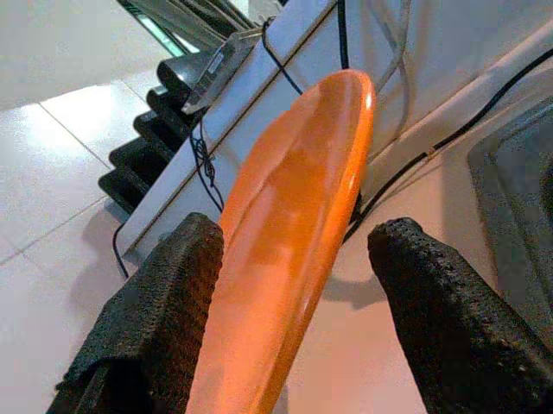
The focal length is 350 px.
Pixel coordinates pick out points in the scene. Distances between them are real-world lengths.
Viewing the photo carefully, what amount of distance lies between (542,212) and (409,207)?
0.456 feet

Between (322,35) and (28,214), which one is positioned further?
(28,214)

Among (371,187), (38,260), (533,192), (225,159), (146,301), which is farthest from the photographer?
(38,260)

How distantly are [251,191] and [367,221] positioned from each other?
210mm

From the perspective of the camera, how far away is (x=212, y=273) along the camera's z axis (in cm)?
9.4

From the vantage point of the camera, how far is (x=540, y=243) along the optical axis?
19.4 centimetres

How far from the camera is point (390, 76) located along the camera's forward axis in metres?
0.368

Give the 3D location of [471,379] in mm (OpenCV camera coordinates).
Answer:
(35, 32, 62)

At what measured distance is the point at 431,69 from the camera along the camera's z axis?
1.205 feet

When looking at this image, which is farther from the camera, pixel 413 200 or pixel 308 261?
pixel 413 200

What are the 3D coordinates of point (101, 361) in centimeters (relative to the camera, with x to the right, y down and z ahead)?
(-2.9, 2.6, 5.7)

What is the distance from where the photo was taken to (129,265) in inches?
29.50

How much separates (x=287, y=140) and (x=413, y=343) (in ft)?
0.479

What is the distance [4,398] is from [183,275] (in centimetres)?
67.2

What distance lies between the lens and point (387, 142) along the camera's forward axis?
42.9 cm

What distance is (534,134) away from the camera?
0.905 feet

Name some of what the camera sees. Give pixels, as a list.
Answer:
- orange plate (294, 233)

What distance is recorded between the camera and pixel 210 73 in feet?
1.316
